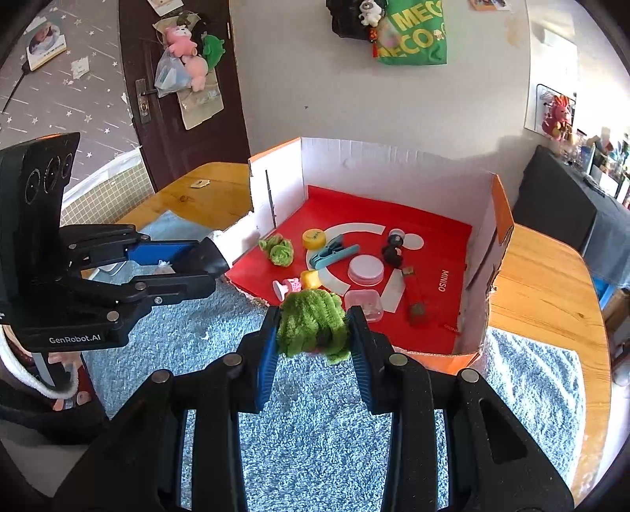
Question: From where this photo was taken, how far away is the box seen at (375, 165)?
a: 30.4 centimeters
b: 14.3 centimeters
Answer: a

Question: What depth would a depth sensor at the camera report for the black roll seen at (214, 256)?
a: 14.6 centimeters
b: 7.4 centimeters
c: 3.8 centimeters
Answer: a

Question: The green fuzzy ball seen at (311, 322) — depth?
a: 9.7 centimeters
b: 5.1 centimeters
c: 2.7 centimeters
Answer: a

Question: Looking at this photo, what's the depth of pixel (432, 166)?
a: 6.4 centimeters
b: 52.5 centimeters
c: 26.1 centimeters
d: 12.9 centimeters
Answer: c

